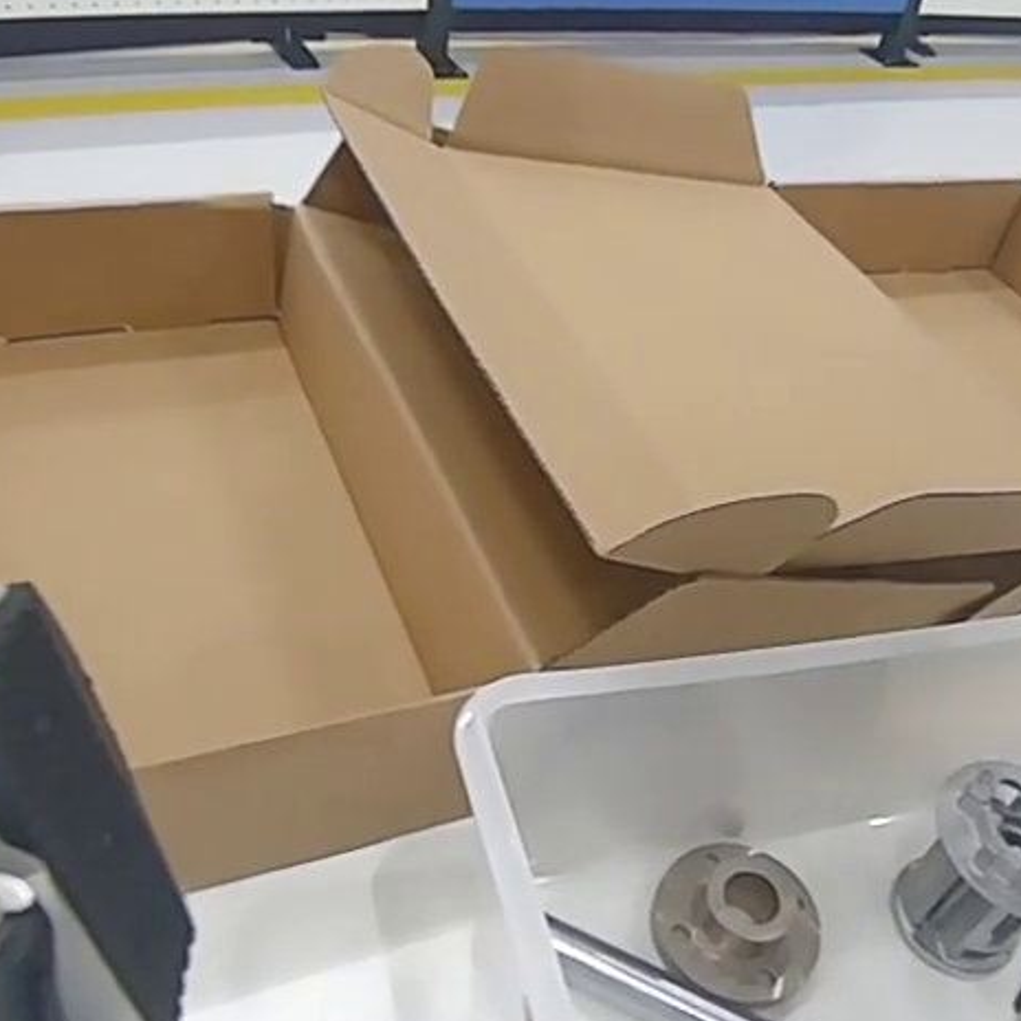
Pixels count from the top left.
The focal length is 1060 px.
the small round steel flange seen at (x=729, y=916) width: 5.6 centimetres
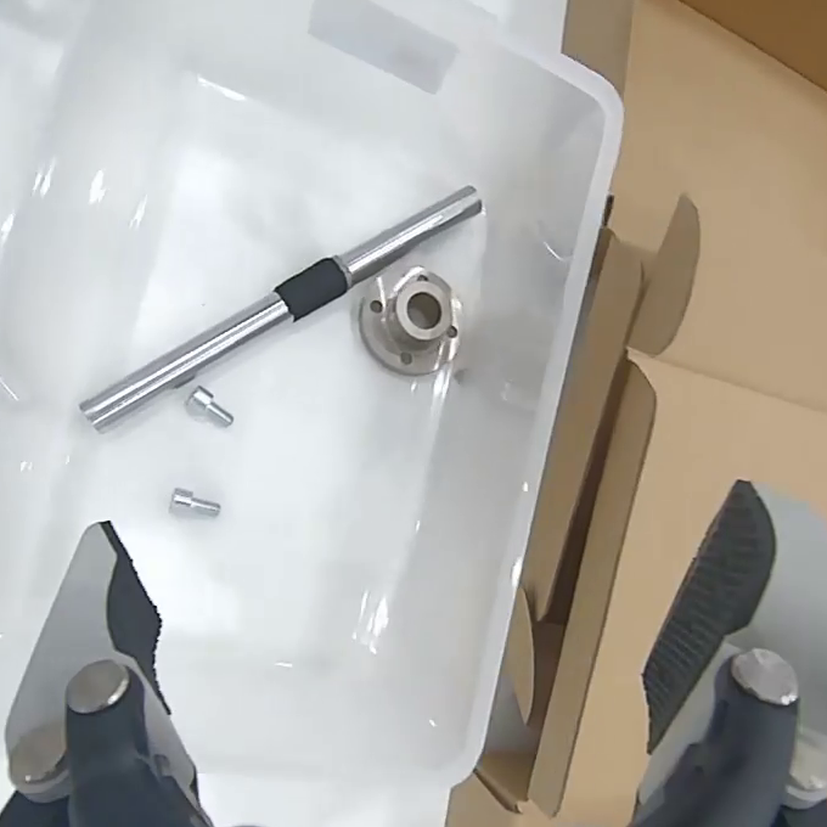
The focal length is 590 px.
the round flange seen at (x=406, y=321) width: 5.2 centimetres
